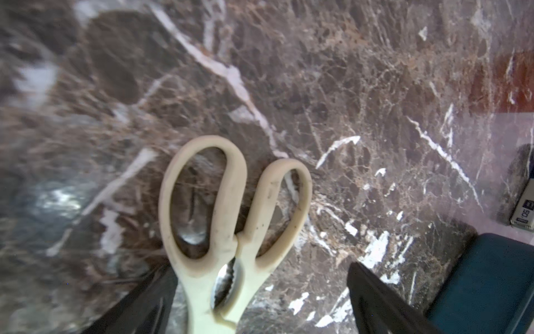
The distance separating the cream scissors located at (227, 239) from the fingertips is 0.023 metres.
